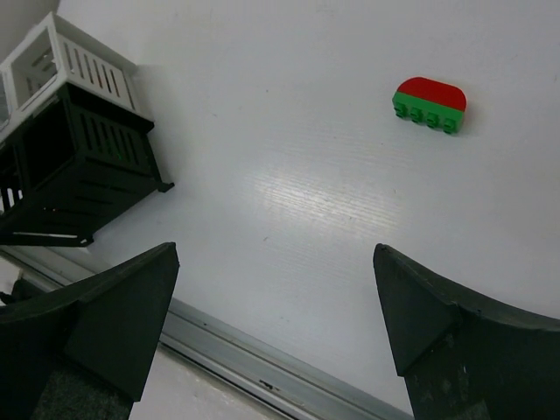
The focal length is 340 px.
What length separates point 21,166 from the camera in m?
0.386

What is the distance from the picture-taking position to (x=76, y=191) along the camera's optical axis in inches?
14.96

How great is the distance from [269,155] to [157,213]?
182 millimetres

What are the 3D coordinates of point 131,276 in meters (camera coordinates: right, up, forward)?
(-0.048, -0.021, 0.106)

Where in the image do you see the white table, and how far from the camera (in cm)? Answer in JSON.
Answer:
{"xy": [289, 175], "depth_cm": 39.1}

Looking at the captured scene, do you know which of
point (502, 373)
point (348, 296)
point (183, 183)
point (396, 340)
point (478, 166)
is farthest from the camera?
point (183, 183)

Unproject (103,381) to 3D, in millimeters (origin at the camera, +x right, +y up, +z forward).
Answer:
(-49, -47, 91)

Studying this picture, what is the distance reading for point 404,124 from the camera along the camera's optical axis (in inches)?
13.61

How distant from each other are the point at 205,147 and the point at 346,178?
0.637 feet

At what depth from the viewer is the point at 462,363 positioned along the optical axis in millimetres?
73

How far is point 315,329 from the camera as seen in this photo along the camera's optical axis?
356 mm

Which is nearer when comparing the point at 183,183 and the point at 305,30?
the point at 305,30

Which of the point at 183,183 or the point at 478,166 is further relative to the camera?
the point at 183,183

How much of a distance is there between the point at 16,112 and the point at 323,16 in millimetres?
381

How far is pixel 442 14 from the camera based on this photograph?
0.345 meters

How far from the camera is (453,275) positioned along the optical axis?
310mm

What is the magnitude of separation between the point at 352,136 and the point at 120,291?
309 millimetres

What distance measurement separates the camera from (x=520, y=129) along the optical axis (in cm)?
30.3

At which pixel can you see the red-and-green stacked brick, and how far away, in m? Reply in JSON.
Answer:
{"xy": [430, 106], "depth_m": 0.307}
